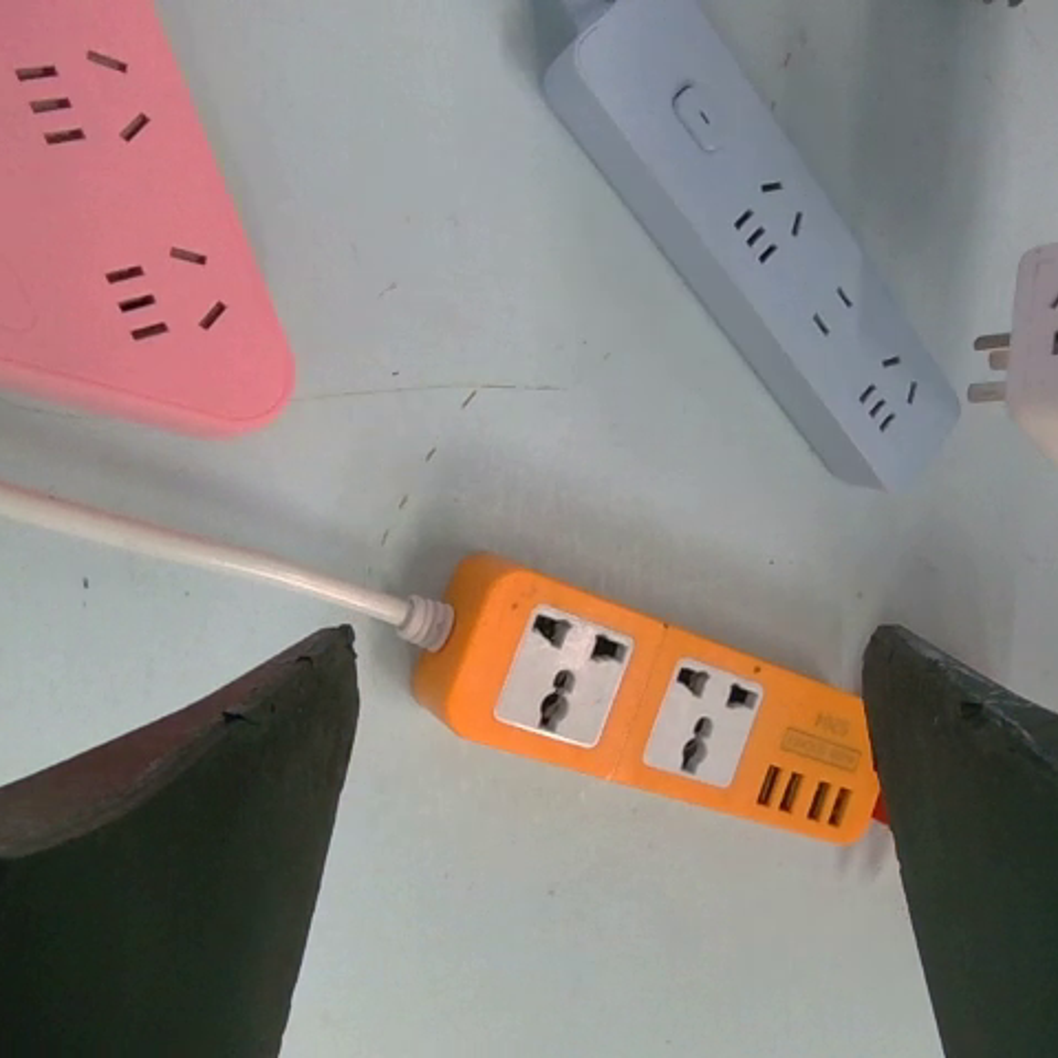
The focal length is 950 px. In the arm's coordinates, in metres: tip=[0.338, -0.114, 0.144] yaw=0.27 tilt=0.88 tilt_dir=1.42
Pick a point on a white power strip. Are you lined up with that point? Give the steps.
White power strip: pixel (655, 100)
Going straight down, the gripper lands at: (401, 560)
Offset right in the image ~ 0.068 m
Offset up in the image ~ 0.130 m
Image right, in the arm's axes = (cos(yaw), sin(yaw)) = (cos(0.27), sin(0.27)) = (0.964, 0.267)
Image up, in the arm's axes = (-sin(yaw), cos(yaw)) = (-0.267, 0.964)
Move = offset right * image right + offset up * image up = 0.068 * (0.964, 0.267) + 0.130 * (-0.267, 0.964) = (0.031, 0.143) m
New position = tip + move = (0.338, -0.114) + (0.031, 0.143) = (0.369, 0.029) m
Length of the move = sqrt(0.031**2 + 0.143**2) = 0.146 m
Lined up (within 0.02 m)? 0.146 >= 0.02, so no
